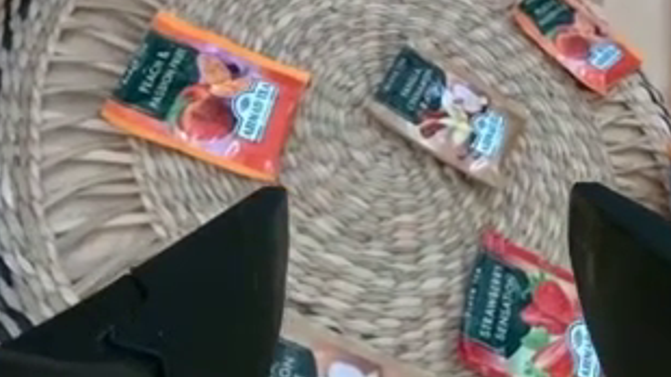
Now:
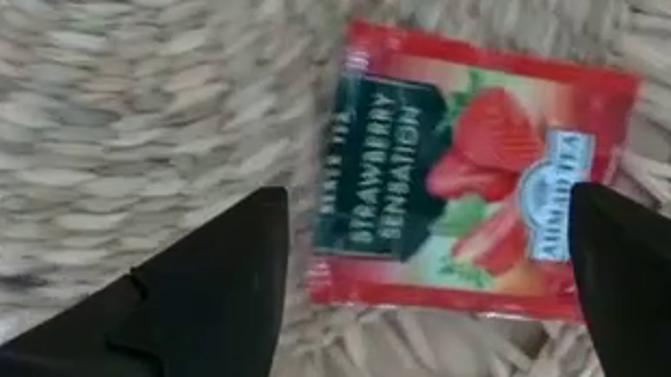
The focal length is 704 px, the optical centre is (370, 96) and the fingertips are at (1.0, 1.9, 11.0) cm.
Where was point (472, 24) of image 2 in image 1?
[538, 251]
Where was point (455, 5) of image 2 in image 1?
[529, 241]
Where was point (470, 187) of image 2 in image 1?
[542, 323]
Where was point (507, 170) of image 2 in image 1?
[560, 320]
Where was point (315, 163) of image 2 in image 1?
[461, 293]
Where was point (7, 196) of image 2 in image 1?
[309, 260]
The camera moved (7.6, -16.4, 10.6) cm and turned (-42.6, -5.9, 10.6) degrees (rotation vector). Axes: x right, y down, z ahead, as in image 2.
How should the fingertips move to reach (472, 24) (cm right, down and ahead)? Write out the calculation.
Same point in image 1: (538, 251)
Lens distortion: small
Corrected for the turn = (538, 251) rotated by (42.6, 5.9, -10.6) degrees = (626, -368)
Disparity in y = -368 - 24 = -392 px
Pixels from centre = -368 - 96 = -464 px
Depth = (focal length * move down - pixels from centre * move ahead) / disparity = (704 * (-16.4) - (-464) * 10.6) / (-392) = (-11545.6 - (-4918.4)) / (-392) = -6627.2 / (-392) = 16.9 cm
Right of the camera = (x - centre x) * depth / focal length = (472 - 370) * 16.9 / 704 = 2.4 cm
Down from the camera = (y - centre y) * depth / focal length = (24 - 96) * 16.9 / 704 = -1.7 cm
From the fingertips = (right, down, depth) - fingertips = (2.4, -1.7, 16.9) - (1.0, 1.9, 11.0) = (1.4, -3.6, 5.9) cm
Between the fingers? no
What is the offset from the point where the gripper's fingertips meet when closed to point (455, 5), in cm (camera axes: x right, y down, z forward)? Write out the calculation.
Same point in image 1: (529, 241)
Lens distortion: small
Corrected for the turn = (529, 241) rotated by (42.6, 5.9, -10.6) degrees = (616, -379)
Disparity in y = -379 - 5 = -384 px
Pixels from centre = -379 - 96 = -475 px
Depth = (focal length * move down - pixels from centre * move ahead) / disparity = (704 * (-16.4) - (-475) * 10.6) / (-384) = (-11545.6 - (-5035)) / (-384) = -6510.6 / (-384) = 17.0 cm
Right of the camera = (x - centre x) * depth / focal length = (455 - 370) * 17.0 / 704 = 2.1 cm
Down from the camera = (y - centre y) * depth / focal length = (5 - 96) * 17.0 / 704 = -2.2 cm
From the fingertips = (right, down, depth) - fingertips = (2.1, -2.2, 17.0) - (1.0, 1.9, 11.0) = (1.1, -4.1, 6.0) cm
Between the fingers? no
